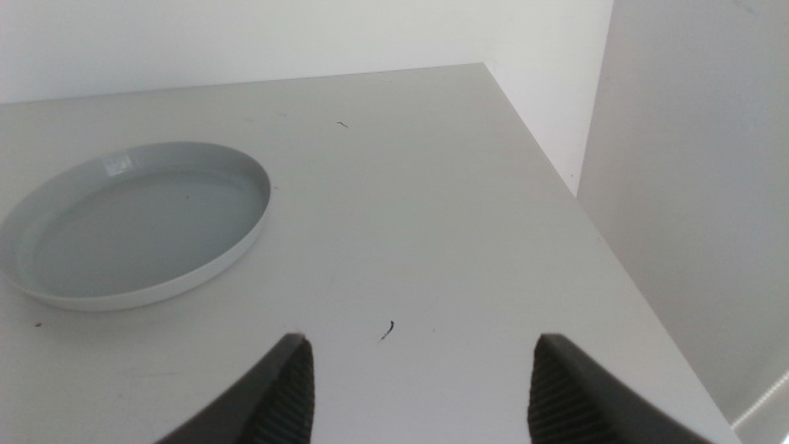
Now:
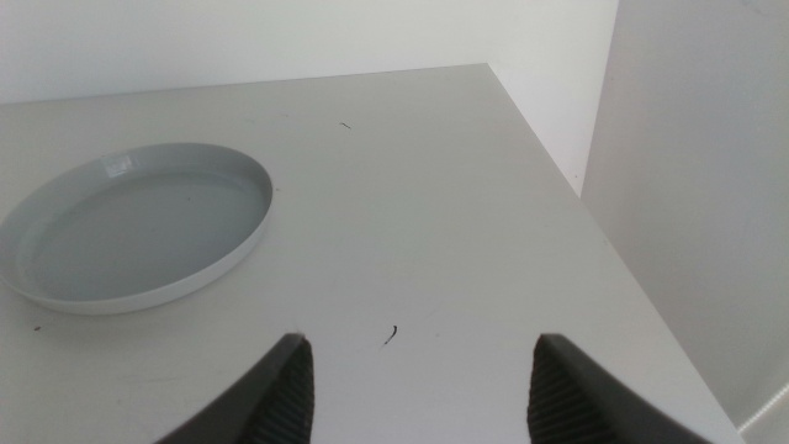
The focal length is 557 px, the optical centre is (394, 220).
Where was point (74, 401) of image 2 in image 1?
[75, 396]
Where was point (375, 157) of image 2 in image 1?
[372, 155]
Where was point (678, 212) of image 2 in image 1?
[673, 210]
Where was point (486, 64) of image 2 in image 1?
[482, 64]
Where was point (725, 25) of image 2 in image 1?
[718, 24]
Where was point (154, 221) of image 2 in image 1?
[154, 219]
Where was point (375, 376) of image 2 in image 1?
[372, 371]
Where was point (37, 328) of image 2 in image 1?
[38, 325]
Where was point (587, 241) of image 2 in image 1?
[582, 238]
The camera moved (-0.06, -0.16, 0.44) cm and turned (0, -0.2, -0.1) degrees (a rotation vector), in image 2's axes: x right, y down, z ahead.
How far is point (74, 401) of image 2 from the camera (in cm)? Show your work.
In image 1: (75, 396)
Lens distortion: small
With the camera's turn undone = (75, 396) rotated by (0, 0.2, 0.1) degrees = (77, 395)
Parallax in y = 395 - 401 = -6 px, too small to triangulate
Depth ~ 29.5 cm
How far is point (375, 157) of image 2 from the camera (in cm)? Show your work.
In image 1: (372, 155)
Lens distortion: small
With the camera's turn undone = (372, 155) rotated by (0, 0.2, 0.1) degrees = (374, 155)
Parallax in y = 155 - 157 = -2 px, too small to triangulate
Depth ~ 48.4 cm
